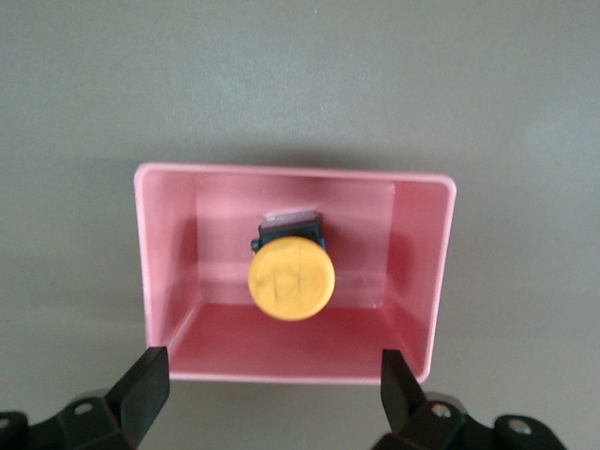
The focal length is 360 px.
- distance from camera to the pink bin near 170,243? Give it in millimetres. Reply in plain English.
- From the viewpoint of this photo, the pink bin near 170,243 is 190 mm away.
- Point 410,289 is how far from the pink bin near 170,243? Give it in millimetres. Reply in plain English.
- The estimated distance from point 410,289 to the pink bin near 170,243 is 134 mm.
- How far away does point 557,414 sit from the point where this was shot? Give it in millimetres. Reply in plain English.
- The distance between the lens and point 557,414 is 277 mm.
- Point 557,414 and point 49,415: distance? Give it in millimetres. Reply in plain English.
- The estimated distance from point 49,415 to point 557,414 is 381 mm.
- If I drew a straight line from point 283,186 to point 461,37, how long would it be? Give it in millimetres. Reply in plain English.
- Point 283,186 and point 461,37 sit about 137 mm from each other.
